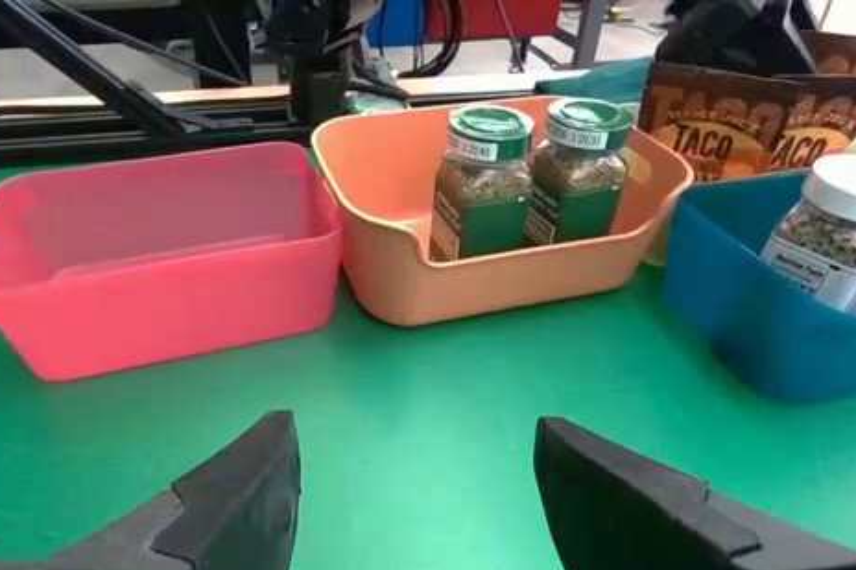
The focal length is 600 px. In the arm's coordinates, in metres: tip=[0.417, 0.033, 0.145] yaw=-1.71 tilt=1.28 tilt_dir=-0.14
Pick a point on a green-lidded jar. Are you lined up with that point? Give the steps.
Green-lidded jar: pixel (482, 176)
Spot straight below the gripper: below the image
Gap right in the image ≈ 0.050 m
Gap up in the image ≈ 0.220 m
Image right, in the arm's axes = (cos(yaw), sin(yaw)) = (cos(-1.71), sin(-1.71)) = (-0.139, -0.990)
Image up, in the arm's axes = (-sin(yaw), cos(yaw)) = (0.990, -0.139)
Move = gap right * image right + gap up * image up = 0.050 * (-0.139, -0.990) + 0.220 * (0.990, -0.139) = (0.211, -0.080) m
New position = tip + move = (0.417, 0.033) + (0.211, -0.080) = (0.628, -0.047) m
Distance to move = sqrt(0.211^2 + (-0.080)^2) = 0.226 m
Lined up (within 0.02 m)? 0.226 >= 0.02, so no
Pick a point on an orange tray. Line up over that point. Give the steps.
Orange tray: pixel (380, 150)
Spot straight below the gripper: below the image
Gap right in the image ≈ 0.000 m
Gap up in the image ≈ 0.323 m
Image right, in the arm's axes = (cos(yaw), sin(yaw)) = (cos(-1.71), sin(-1.71)) = (-0.139, -0.990)
Image up, in the arm's axes = (-sin(yaw), cos(yaw)) = (0.990, -0.139)
Move = gap right * image right + gap up * image up = 0.000 * (-0.139, -0.990) + 0.323 * (0.990, -0.139) = (0.320, -0.045) m
New position = tip + move = (0.417, 0.033) + (0.320, -0.045) = (0.737, -0.012) m
Distance to move = sqrt(0.320^2 + (-0.045)^2) = 0.323 m
Lined up before the move (within 0.02 m)? 0.323 >= 0.02, so no
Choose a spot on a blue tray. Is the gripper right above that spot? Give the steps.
Blue tray: pixel (810, 353)
Spot straight below the gripper: below the image
Gap right in the image ≈ 0.199 m
Gap up in the image ≈ 0.142 m
Image right, in the arm's axes = (cos(yaw), sin(yaw)) = (cos(-1.71), sin(-1.71)) = (-0.139, -0.990)
Image up, in the arm's axes = (-sin(yaw), cos(yaw)) = (0.990, -0.139)
Move = gap right * image right + gap up * image up = 0.199 * (-0.139, -0.990) + 0.142 * (0.990, -0.139) = (0.113, -0.217) m
New position = tip + move = (0.417, 0.033) + (0.113, -0.217) = (0.530, -0.184) m
Distance to move = sqrt(0.113^2 + (-0.217)^2) = 0.245 m
Lined up (within 0.02 m)? 0.245 >= 0.02, so no
